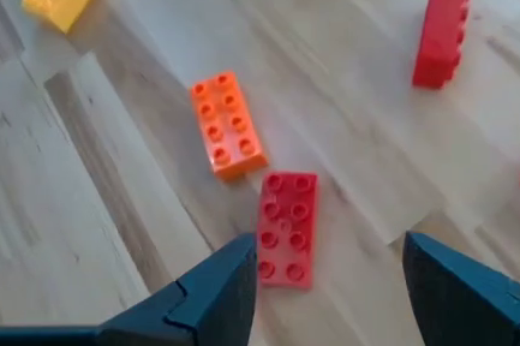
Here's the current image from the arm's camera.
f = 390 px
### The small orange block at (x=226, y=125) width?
3.2 centimetres

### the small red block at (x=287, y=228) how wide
3.1 centimetres

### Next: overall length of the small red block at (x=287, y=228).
6.3 centimetres

